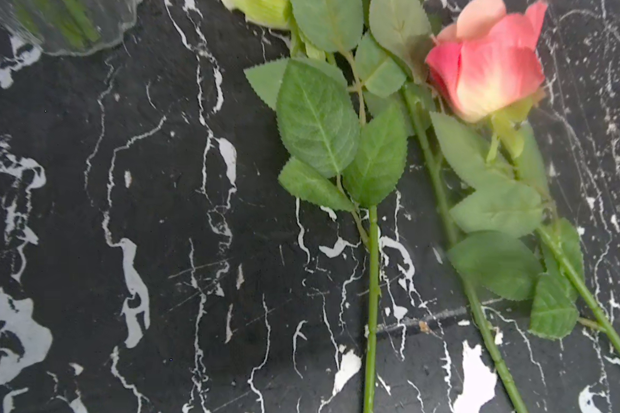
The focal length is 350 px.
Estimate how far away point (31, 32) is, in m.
0.184
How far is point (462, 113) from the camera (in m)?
0.206
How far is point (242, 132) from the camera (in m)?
0.207
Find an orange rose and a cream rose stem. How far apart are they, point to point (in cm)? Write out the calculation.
Orange rose: pixel (482, 60), depth ≈ 18.7 cm
Cream rose stem: pixel (433, 165), depth ≈ 21.6 cm
Offset across the image ≈ 4.9 cm
Depth offset = 21.6 - 18.7 = 2.9 cm
Straight-line distance = √(offset across the image² + depth offset²) = √(4.9² + 2.9²) = 5.7 cm
